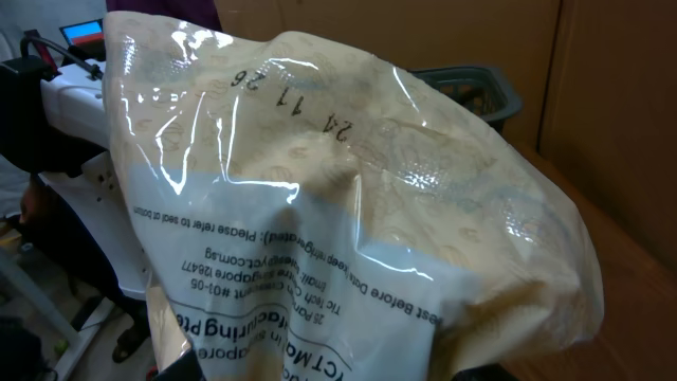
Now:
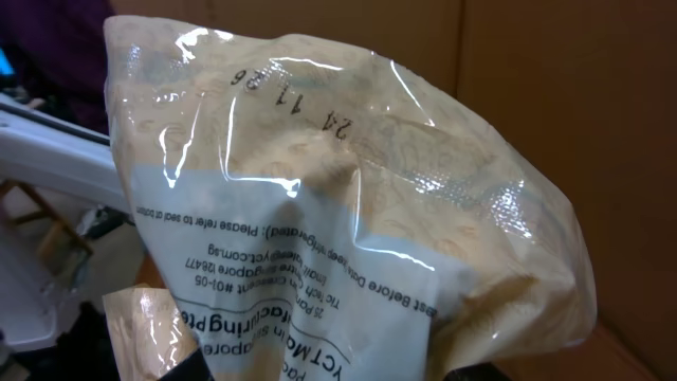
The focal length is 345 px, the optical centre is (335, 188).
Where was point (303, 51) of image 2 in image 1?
moved
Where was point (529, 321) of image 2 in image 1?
moved
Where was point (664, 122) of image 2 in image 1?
out of view
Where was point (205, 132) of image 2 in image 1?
moved
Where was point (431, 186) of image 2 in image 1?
moved
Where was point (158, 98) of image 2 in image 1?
moved
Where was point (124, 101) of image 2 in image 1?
moved
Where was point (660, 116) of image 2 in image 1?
out of view
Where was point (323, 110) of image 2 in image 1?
moved
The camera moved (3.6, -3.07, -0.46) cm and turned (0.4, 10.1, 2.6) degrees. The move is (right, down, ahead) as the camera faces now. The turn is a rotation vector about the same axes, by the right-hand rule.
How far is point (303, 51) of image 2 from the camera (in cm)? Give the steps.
In image 1: it moved, so can't triangulate
Estimated depth ≈ 8.8 cm
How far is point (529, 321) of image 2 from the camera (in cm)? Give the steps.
In image 1: it moved, so can't triangulate
Estimated depth ≈ 7.0 cm
